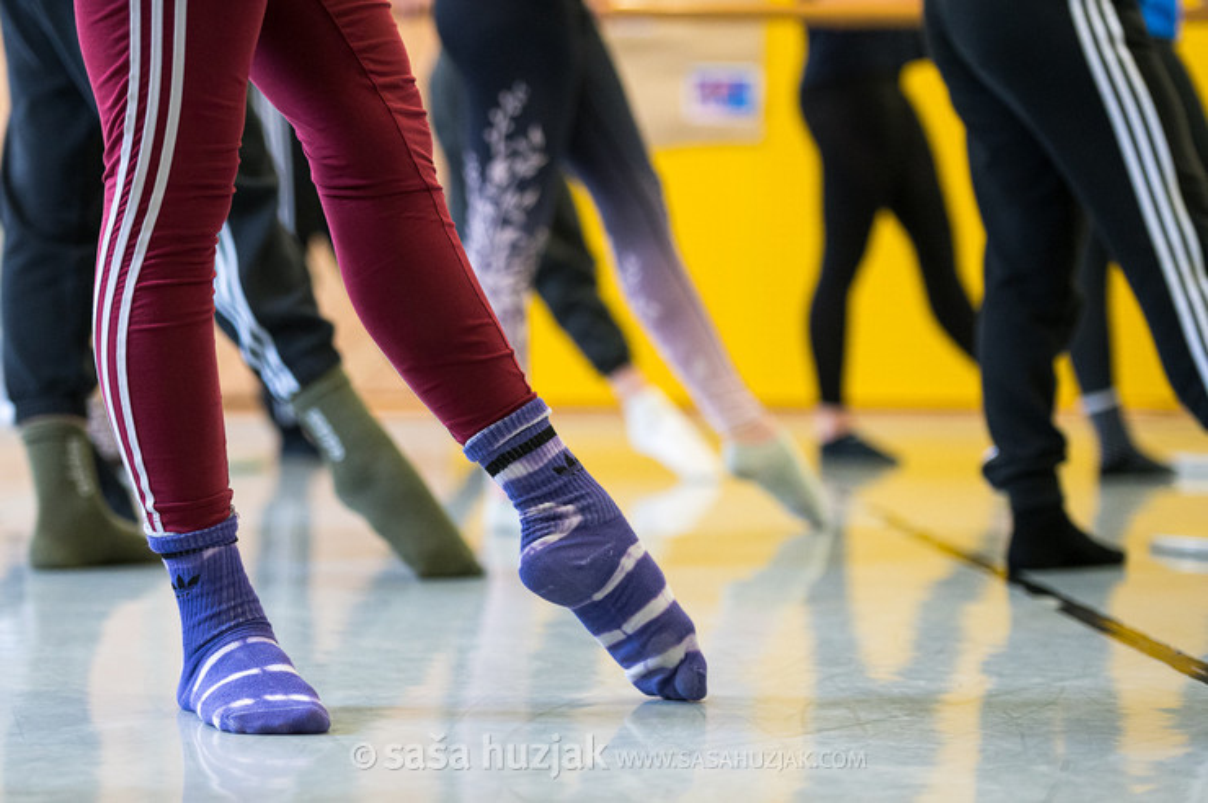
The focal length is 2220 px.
Q1. How far into the scene is the purple tie-dye sock at (590, 554), counting from the camera? Reply in plain English.
A1. I'd say 2.09m.

Q2. Which is nearest the camera out of the black athletic pant at (866, 188) and the point at (165, 159)? Reply in plain English.
A2. the point at (165, 159)

Q3. Let me know the depth of the point at (444, 387). Reply in plain English.
A3. Roughly 2.08m.

